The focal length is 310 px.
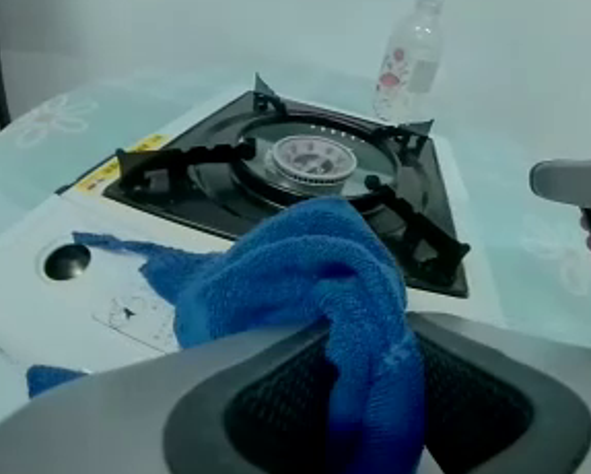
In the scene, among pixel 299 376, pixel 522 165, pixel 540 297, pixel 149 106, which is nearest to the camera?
pixel 299 376

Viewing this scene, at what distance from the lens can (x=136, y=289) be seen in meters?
0.141

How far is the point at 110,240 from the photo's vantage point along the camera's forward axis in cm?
15.1

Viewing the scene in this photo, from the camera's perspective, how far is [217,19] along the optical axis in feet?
2.329

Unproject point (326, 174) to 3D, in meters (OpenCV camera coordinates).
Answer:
(0.022, -0.045, 0.222)

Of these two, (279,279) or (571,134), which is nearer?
(279,279)

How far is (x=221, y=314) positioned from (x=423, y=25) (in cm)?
43.2

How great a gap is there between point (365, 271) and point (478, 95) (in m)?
0.920

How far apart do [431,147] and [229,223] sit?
0.218m

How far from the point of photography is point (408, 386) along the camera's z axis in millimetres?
91

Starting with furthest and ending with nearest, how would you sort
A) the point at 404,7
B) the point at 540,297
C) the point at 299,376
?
the point at 404,7 > the point at 540,297 > the point at 299,376

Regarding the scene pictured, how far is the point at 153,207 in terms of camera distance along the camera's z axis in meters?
0.175

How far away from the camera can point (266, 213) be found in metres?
0.186

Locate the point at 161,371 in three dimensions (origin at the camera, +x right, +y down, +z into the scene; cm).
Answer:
(-3.4, 3.5, 7.9)

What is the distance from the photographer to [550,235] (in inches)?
13.14

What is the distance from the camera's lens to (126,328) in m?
0.127

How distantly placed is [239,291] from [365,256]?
0.045 m

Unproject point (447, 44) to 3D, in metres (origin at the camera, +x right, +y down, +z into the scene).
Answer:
(0.402, -0.517, 0.663)

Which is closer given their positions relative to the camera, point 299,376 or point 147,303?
point 299,376

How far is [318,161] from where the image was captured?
24.3 cm

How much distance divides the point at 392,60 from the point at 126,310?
0.430m

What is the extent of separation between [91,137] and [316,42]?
61.4cm

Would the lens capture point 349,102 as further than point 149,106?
Yes
